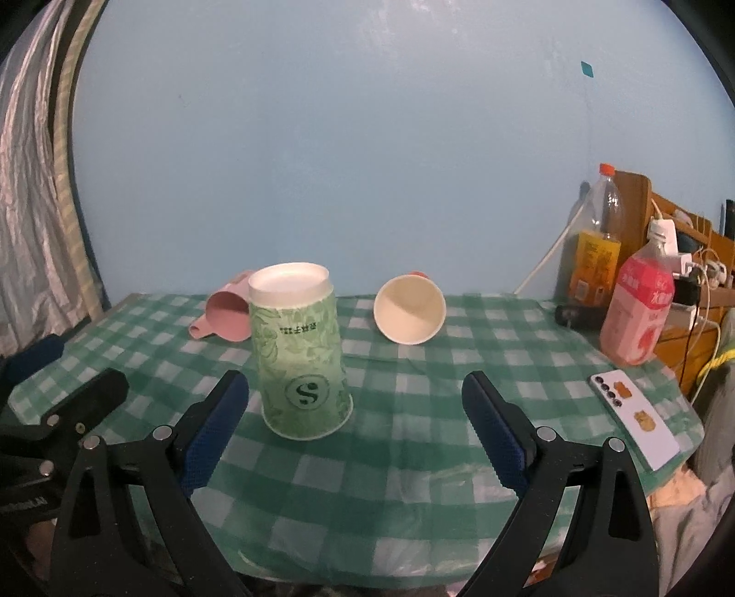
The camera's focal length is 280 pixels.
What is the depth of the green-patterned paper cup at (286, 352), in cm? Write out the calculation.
True size ≈ 6.4 cm
Edges: (256, 358), (340, 344)
Apparent size = √((340 - 256)² + (358 - 344)²) = 85 px
Distance = focal length × true size / apparent size = 280 × 6.4 / 85 = 21.1 cm
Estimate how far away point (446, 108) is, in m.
0.343
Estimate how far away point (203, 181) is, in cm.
40.9
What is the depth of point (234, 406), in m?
0.092
